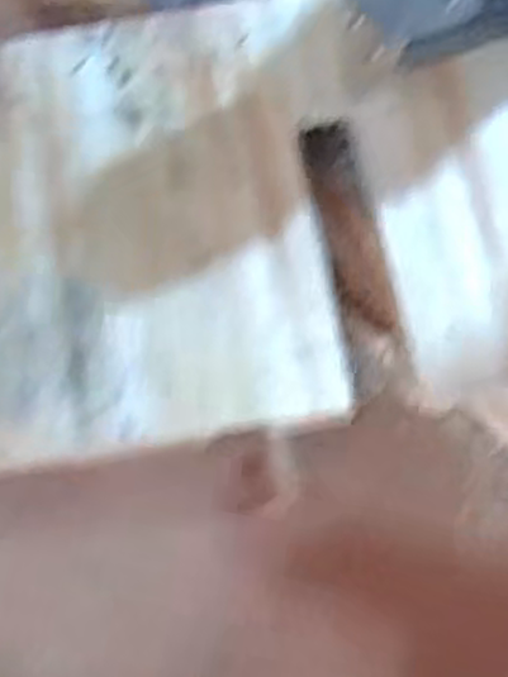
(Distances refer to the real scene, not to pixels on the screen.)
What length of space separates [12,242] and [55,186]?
3.1 cm

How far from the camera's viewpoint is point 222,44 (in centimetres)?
42.7

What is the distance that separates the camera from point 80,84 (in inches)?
16.83

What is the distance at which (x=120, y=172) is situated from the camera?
0.412m

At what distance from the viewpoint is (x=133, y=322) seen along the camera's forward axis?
0.392 meters

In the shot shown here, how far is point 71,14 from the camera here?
20.50 inches

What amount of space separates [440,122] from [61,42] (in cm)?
17.5

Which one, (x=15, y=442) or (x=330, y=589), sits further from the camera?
(x=330, y=589)

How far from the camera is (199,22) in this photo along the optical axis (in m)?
0.432

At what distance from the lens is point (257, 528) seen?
1.396ft

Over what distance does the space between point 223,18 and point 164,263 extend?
0.123 metres

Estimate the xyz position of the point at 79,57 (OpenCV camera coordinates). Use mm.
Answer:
(-80, -129, 430)

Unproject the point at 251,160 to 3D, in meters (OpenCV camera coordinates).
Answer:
(-0.001, -0.076, 0.405)

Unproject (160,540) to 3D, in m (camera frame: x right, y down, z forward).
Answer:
(-0.041, 0.086, 0.423)

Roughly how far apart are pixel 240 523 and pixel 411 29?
0.216 meters

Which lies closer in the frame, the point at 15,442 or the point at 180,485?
the point at 15,442

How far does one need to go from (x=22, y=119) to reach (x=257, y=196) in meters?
0.115

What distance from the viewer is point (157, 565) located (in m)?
0.421

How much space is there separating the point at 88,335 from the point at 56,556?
0.098 meters

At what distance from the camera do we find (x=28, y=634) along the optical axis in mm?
408
